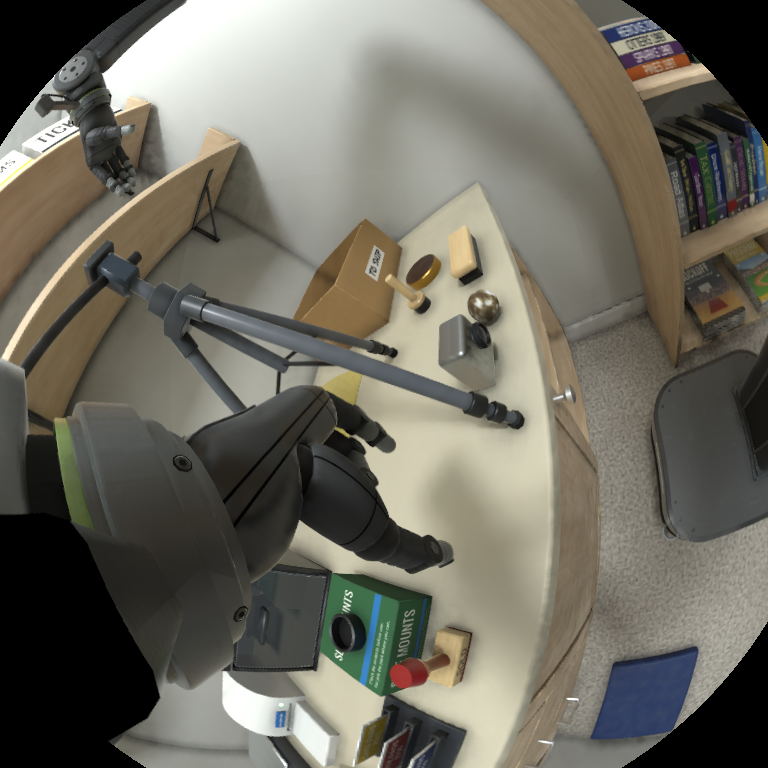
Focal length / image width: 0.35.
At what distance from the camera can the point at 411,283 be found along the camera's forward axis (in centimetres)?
51.5

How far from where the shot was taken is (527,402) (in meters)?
0.248

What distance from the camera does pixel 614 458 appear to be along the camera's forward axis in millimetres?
673

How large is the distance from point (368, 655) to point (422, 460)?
0.791 ft

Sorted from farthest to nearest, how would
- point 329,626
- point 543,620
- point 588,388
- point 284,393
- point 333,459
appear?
point 588,388, point 329,626, point 543,620, point 284,393, point 333,459

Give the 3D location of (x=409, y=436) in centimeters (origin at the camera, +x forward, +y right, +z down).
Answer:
(36.4, 3.5, 7.1)

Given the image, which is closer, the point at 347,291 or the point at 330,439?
the point at 330,439

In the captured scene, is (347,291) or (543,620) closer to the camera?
(543,620)

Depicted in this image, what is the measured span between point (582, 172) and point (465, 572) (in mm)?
900

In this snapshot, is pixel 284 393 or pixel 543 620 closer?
pixel 284 393

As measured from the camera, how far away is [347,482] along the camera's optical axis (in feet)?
0.246

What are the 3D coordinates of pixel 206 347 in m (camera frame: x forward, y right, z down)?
(0.576, -0.443, -0.091)

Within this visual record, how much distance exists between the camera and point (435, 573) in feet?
0.766

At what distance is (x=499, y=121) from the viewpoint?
1.283 ft

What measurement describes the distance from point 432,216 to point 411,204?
0.071 metres

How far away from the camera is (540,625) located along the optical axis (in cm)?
13.2

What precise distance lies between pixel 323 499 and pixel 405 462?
0.949 ft

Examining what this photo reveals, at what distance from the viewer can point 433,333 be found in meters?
0.423

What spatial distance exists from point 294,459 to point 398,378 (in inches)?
6.13

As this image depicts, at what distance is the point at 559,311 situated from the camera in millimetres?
880

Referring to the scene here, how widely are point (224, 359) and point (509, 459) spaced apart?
2.138ft

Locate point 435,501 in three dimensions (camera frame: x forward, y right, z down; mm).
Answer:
(282, 58, 132)

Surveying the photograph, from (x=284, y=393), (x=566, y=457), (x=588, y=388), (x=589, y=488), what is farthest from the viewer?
(x=588, y=388)
